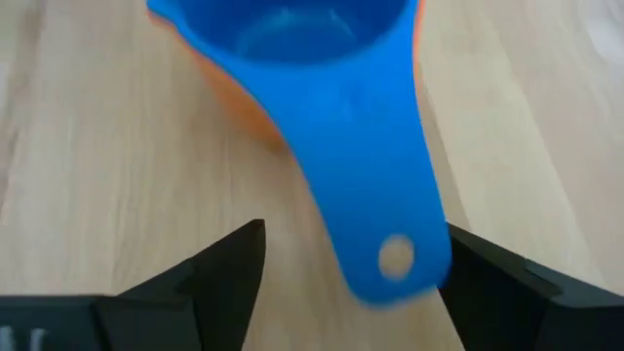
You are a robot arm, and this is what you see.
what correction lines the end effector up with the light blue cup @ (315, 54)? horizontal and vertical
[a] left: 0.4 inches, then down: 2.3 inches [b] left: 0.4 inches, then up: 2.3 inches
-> b
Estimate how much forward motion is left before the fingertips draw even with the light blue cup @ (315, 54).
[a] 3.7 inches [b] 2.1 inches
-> b
